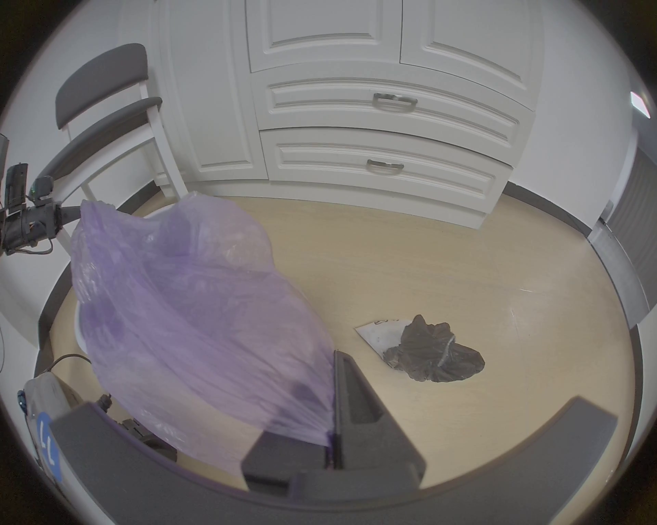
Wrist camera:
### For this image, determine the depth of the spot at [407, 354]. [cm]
19.3 cm

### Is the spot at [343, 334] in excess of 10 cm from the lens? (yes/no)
yes

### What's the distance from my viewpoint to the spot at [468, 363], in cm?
13.9 cm

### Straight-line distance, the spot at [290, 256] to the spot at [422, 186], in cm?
45.1 cm

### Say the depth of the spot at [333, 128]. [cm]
42.4 cm

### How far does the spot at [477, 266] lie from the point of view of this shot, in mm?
434 mm

